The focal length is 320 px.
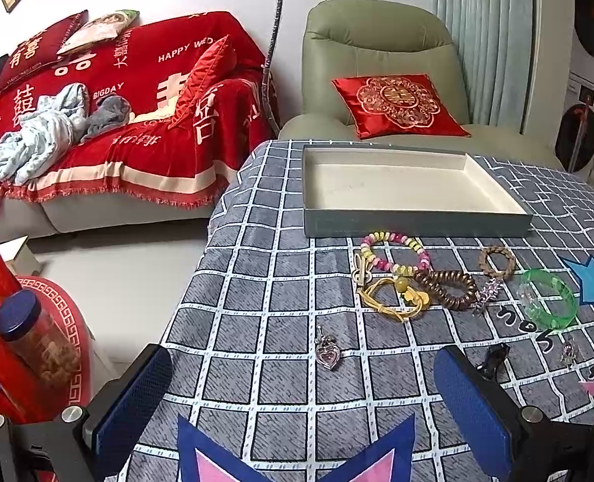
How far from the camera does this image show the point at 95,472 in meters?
0.045

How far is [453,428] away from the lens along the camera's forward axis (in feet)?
0.530

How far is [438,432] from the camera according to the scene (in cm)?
16.1

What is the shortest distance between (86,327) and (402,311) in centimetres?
55.1

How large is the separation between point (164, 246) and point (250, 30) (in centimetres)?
125.5

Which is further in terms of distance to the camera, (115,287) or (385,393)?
(115,287)

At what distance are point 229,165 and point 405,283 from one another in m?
0.844

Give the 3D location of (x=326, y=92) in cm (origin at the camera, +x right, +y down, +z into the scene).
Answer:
(12.1, -61.6, 120.3)

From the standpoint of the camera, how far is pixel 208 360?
0.717 feet

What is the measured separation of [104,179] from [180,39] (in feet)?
2.848

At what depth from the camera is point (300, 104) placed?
5.606 ft

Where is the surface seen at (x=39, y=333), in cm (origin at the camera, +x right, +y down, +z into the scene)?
(-37.4, 12.8, 32.8)

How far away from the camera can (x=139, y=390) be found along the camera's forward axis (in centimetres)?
7.9

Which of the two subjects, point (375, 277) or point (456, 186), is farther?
point (456, 186)

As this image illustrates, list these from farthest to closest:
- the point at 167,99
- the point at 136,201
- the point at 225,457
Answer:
1. the point at 167,99
2. the point at 136,201
3. the point at 225,457

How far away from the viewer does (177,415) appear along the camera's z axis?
0.179 m

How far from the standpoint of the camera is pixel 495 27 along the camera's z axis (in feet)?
3.148

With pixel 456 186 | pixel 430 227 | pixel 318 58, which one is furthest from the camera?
pixel 318 58

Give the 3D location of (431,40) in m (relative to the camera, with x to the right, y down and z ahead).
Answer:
(0.631, -0.967, 1.181)

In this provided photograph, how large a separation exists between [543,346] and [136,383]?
29.4cm

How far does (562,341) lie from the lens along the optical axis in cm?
20.3

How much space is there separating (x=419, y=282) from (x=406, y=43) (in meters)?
1.373
